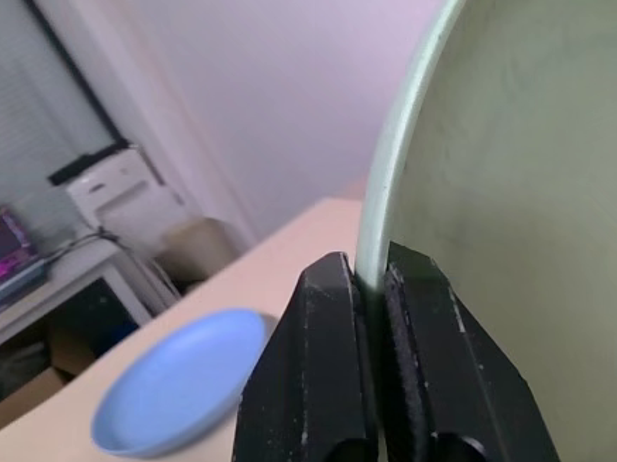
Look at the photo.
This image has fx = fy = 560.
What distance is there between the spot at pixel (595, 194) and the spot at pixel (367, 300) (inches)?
Close to 3.3 in.
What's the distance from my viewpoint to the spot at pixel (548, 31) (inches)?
Depth: 4.8 in.
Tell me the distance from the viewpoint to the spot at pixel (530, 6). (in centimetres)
Depth: 11.6 cm.
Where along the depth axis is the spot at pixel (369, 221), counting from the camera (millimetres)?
Depth: 83 mm.
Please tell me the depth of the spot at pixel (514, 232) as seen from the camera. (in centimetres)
The spot at pixel (514, 232) sits about 12.6 cm away.
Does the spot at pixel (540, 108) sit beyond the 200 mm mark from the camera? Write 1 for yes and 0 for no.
0
